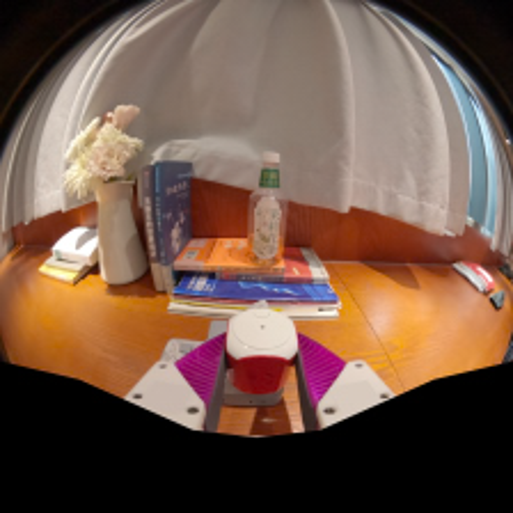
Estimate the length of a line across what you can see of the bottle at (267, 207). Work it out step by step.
Actual size ≈ 5.7 cm
Opposite edges: (251, 207), (285, 209)
Size in the image = √((285 - 251)² + (209 - 207)²) = 34 px
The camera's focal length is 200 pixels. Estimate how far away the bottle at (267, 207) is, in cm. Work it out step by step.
Distance from the camera = focal length × actual size / size in the image = 200 × 5.7 / 34 = 33.5 cm
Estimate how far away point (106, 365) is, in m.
0.18
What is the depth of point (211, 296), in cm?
32.1
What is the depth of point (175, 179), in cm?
32.8
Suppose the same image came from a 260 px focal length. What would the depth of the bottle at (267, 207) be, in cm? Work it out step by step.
Distance from the camera = focal length × actual size / size in the image = 260 × 5.7 / 34 = 43.6 cm
